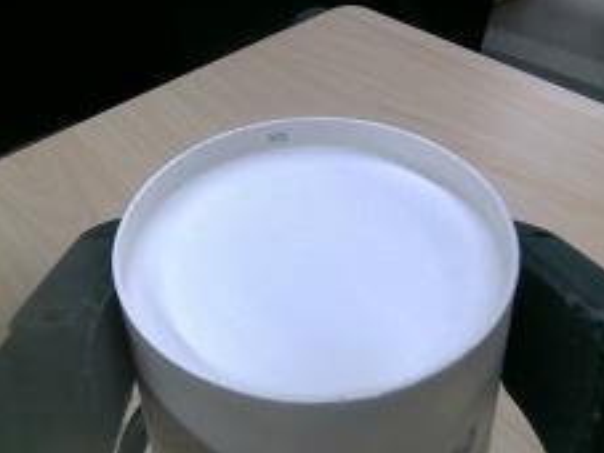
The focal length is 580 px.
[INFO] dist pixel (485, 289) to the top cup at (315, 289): 2 cm.
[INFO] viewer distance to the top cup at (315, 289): 8 cm.
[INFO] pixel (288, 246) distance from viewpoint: 8 cm.
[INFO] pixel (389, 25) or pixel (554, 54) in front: Pixel (389, 25).
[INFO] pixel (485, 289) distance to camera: 8 cm.
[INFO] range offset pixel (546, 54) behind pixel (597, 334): 165 cm.
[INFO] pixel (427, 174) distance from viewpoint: 9 cm.
